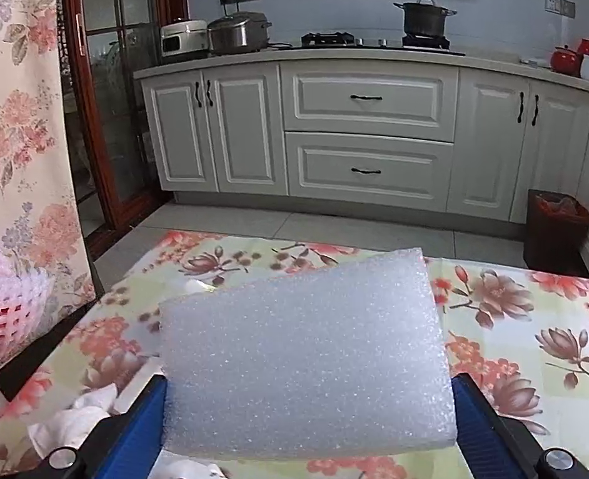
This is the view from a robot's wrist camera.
How far into the scene is the point at (282, 36), counting from the camera? Use a full sentence.
The range from the camera to the point at (282, 36) is 1.96 m.
How far into the scene is the point at (350, 317), counting from the camera? Use a full sentence.
The range from the camera to the point at (350, 317) is 0.10 m.
How far into the scene is the point at (195, 227), counting from the camera? Use a full sentence.
The range from the camera to the point at (195, 227) is 1.89 m.
How far into the scene is the point at (390, 443), counting from the camera? Use a full sentence.
The range from the camera to the point at (390, 443) is 0.08 m.
How far into the scene is the point at (47, 332), counting from the camera? Use a full sentence.
The range from the camera to the point at (47, 332) is 0.63 m.
